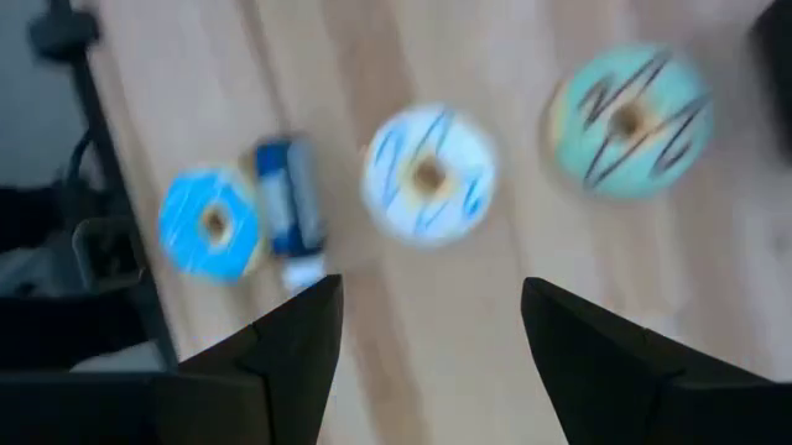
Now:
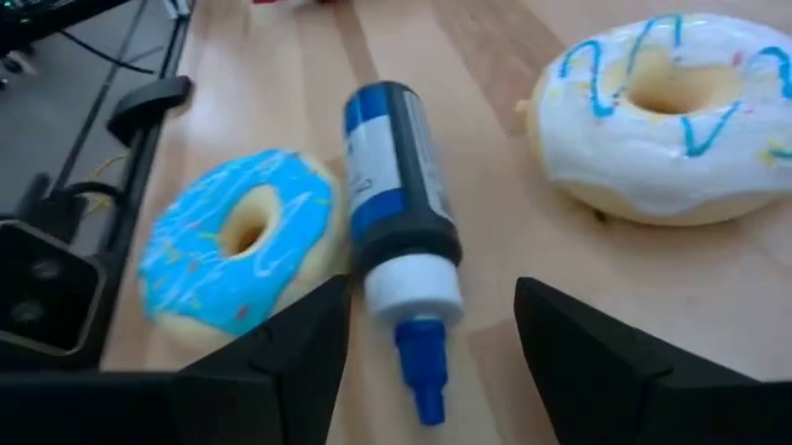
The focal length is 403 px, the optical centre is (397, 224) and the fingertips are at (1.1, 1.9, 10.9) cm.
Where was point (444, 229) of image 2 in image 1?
[316, 245]
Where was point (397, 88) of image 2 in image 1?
[288, 145]
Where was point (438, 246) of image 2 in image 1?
[313, 251]
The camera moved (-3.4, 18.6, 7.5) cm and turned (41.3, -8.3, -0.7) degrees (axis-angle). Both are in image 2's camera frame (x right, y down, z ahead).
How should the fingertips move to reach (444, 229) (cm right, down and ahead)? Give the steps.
Match in image 1: (316, 245)
Lens distortion: small
With the camera's turn undone = (316, 245) rotated by (-41.3, 8.3, 0.7) degrees = (356, 611)
Disparity in y = 611 - 229 = 382 px
Pixels from centre = 611 - 224 = 387 px
Depth = (focal length * move down - pixels from centre * move ahead) / disparity = (403 * 18.6 - 387 * 7.5) / 382 = (7495.8 - 2902.5) / 382 = 4593.3 / 382 = 12.0 cm
Right of the camera = (x - centre x) * depth / focal length = (444 - 397) * 12.0 / 403 = 1.4 cm
Down from the camera = (y - centre y) * depth / focal length = (229 - 224) * 12.0 / 403 = 0.1 cm
Offset = (right, down, depth) - fingertips = (1.4, 0.1, 12.0) - (1.1, 1.9, 10.9) = (0.3, -1.8, 1.1) cm
Between the fingers? no
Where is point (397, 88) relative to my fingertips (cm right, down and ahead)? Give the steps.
Match in image 1: (288, 145)
Lens distortion: small
With the camera's turn undone = (288, 145) rotated by (-41.3, 8.3, 0.7) degrees = (340, 456)
Disparity in y = 456 - 88 = 368 px
Pixels from centre = 456 - 224 = 232 px
Depth = (focal length * move down - pixels from centre * move ahead) / disparity = (403 * 18.6 - 232 * 7.5) / 368 = (7495.8 - 1740) / 368 = 5755.8 / 368 = 15.6 cm
Right of the camera = (x - centre x) * depth / focal length = (397 - 397) * 15.6 / 403 = 0.0 cm
Down from the camera = (y - centre y) * depth / focal length = (88 - 224) * 15.6 / 403 = -5.3 cm
Offset = (right, down, depth) - fingertips = (0.0, -5.3, 15.6) - (1.1, 1.9, 10.9) = (-1.1, -7.2, 4.7) cm
Between the fingers? no
